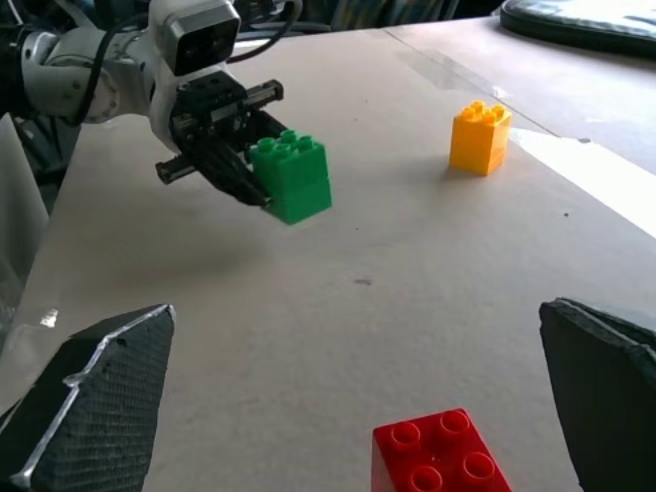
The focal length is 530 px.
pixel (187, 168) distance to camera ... 328 mm
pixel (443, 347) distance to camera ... 240 mm
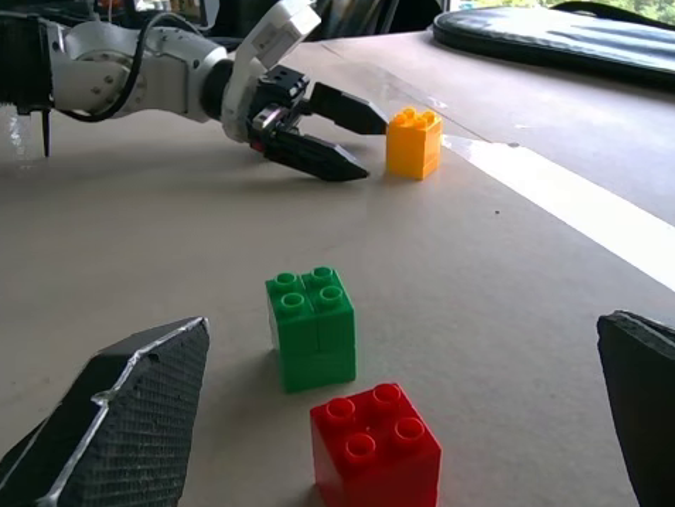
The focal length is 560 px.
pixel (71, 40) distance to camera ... 402 mm
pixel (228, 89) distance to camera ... 409 mm
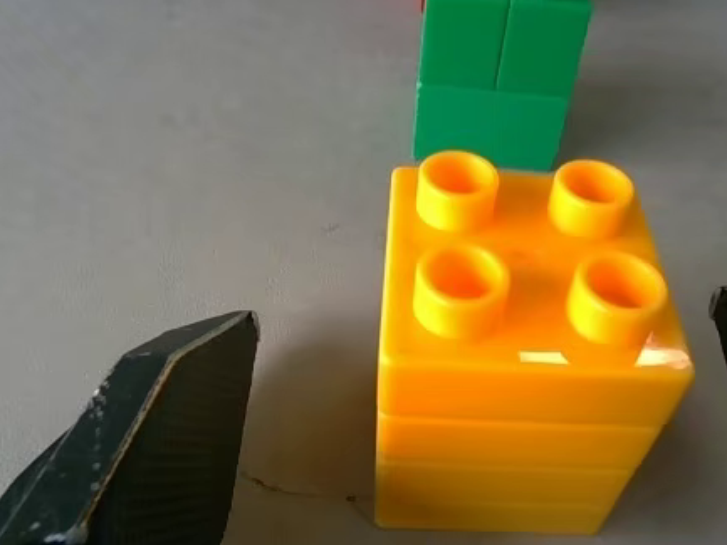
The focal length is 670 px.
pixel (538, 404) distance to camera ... 68 mm
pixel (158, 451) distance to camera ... 69 mm
